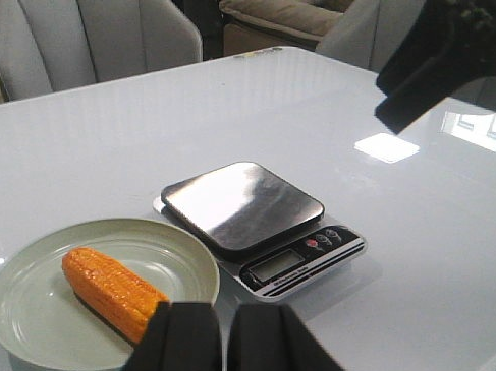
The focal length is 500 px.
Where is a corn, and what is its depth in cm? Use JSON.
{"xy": [119, 295], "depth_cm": 40.0}
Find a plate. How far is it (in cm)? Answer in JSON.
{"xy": [38, 319], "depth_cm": 42.7}
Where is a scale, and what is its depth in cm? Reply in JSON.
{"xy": [269, 233], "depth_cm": 49.0}
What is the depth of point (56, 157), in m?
0.70
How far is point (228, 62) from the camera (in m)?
1.07
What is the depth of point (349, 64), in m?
1.14
